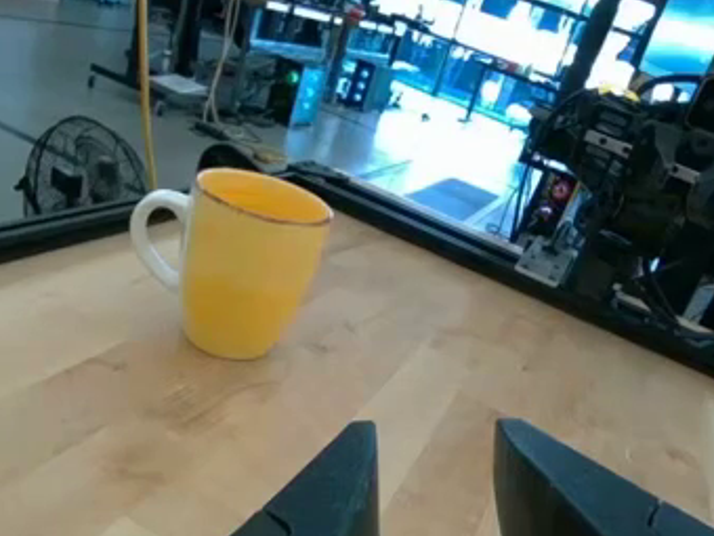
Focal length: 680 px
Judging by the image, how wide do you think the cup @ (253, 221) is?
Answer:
~11.9 cm
